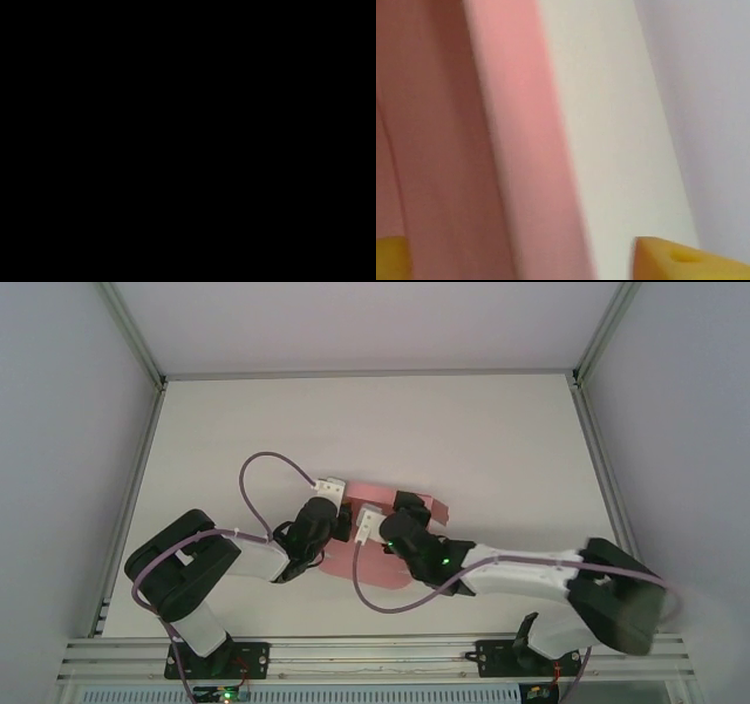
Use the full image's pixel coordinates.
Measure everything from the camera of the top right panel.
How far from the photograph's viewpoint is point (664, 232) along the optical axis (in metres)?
0.515

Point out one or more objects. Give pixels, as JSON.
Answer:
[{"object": "raised pink wall", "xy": [490, 62]}]

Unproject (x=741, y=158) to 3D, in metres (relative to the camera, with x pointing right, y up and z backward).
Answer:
(0.252, -0.025, -0.595)

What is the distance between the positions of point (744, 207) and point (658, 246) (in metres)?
0.595

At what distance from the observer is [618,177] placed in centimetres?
42.2

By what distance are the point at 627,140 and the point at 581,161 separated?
0.111m

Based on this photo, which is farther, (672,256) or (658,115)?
(658,115)

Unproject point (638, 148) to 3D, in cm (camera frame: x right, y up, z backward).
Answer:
(8.6, -0.9, -47.4)

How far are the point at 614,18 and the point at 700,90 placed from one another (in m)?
0.190

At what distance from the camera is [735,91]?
55.8 centimetres

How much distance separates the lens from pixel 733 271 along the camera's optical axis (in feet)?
0.260

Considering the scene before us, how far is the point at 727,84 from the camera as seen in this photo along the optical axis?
55.8 cm

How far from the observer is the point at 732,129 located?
58.3cm

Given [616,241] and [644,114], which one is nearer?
[616,241]

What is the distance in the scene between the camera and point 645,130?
0.500 m

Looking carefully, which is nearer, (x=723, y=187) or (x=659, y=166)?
(x=659, y=166)

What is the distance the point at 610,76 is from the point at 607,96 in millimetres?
27

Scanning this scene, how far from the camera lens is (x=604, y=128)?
407 mm
